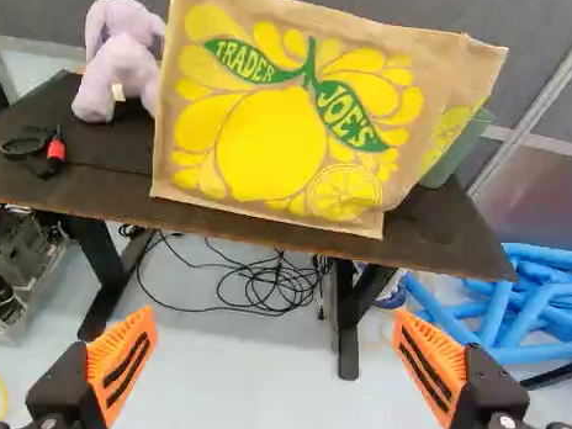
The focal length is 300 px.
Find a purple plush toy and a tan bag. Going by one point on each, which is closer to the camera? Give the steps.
Purple plush toy: pixel (120, 59), depth: about 62.0 cm
Tan bag: pixel (276, 118), depth: about 46.7 cm
Compare the depths: 46.7 < 62.0
Closer to the camera: tan bag
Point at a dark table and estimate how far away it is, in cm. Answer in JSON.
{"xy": [19, 192], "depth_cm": 50.3}
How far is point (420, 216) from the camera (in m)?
0.631
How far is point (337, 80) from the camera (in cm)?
43.7
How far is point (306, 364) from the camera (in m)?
1.046
